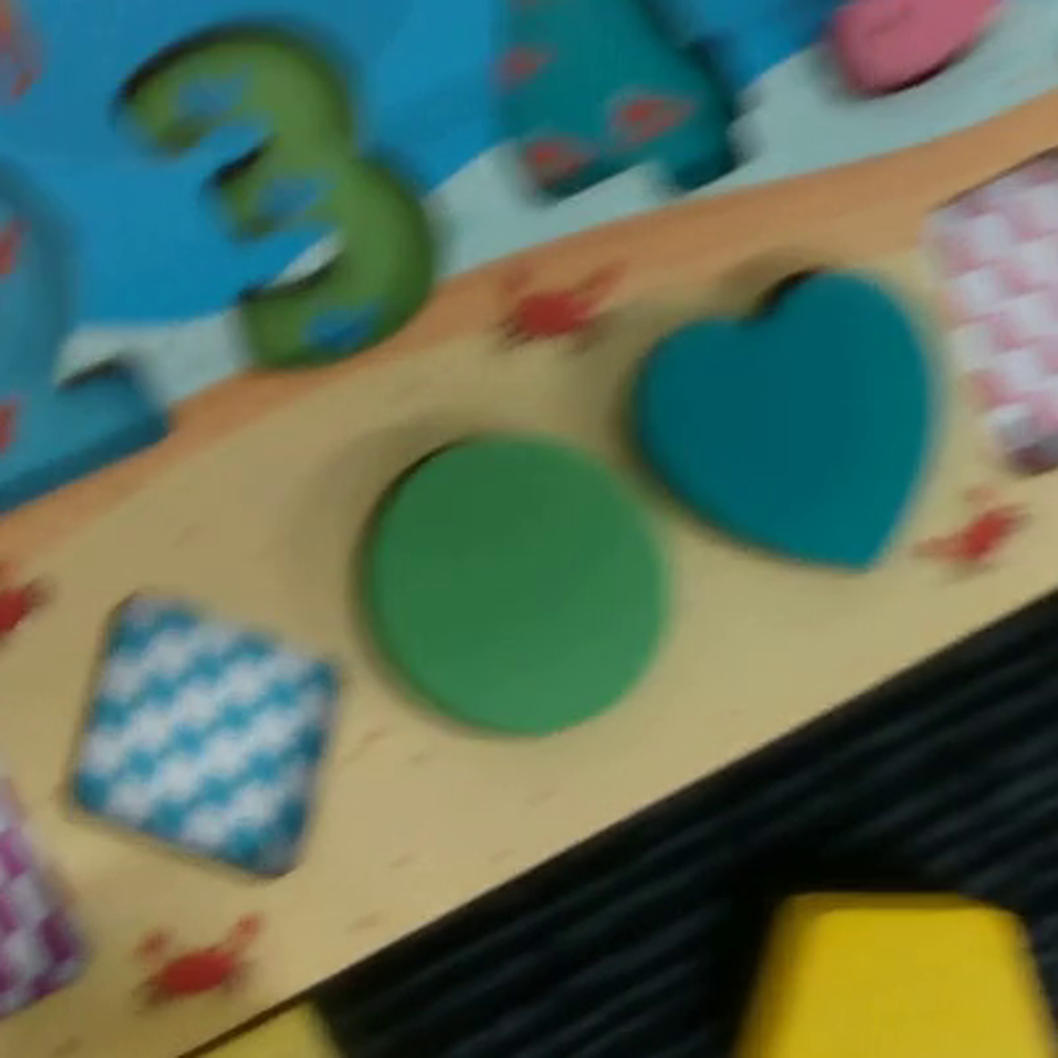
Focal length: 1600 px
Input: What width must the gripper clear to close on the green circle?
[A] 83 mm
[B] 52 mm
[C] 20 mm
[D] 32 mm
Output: [D] 32 mm
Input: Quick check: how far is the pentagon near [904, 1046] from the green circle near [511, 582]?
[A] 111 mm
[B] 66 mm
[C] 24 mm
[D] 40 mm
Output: [B] 66 mm
